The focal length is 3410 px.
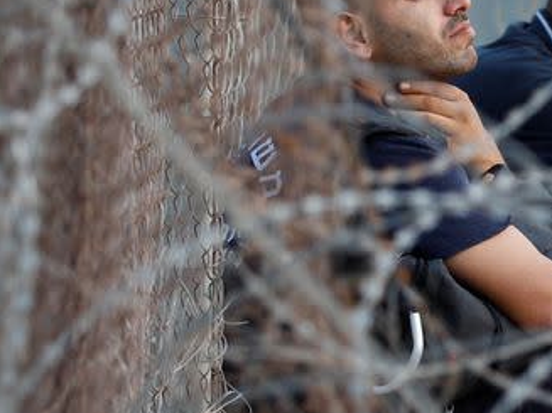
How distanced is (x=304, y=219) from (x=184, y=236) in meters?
1.82

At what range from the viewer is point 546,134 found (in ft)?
25.9

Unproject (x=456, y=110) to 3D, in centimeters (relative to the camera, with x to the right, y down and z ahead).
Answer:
(33, -18, 629)

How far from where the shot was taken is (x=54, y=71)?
3.91 m

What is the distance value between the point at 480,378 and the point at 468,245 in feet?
1.66

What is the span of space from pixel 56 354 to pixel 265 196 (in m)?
1.49

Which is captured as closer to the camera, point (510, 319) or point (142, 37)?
point (142, 37)

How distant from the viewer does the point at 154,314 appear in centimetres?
547

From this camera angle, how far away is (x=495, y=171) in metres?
6.72

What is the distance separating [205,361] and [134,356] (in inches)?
51.1

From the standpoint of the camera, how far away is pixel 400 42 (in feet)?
21.4

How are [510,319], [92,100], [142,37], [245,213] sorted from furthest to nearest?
[510,319]
[142,37]
[92,100]
[245,213]

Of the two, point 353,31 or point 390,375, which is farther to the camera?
point 353,31

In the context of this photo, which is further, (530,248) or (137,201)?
(530,248)

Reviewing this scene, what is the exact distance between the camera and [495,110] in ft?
25.8

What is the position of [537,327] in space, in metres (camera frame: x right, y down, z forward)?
(0.46, 0.21, 5.98)

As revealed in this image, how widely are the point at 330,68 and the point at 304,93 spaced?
1.86ft

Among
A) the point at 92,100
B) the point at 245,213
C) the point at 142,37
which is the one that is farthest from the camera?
the point at 142,37

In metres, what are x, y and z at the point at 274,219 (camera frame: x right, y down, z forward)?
(0.00, 0.01, 3.43)

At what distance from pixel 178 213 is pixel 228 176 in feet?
4.05

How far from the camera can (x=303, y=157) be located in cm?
448

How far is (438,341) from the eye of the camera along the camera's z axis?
610 cm

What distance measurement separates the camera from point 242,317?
6.16 m
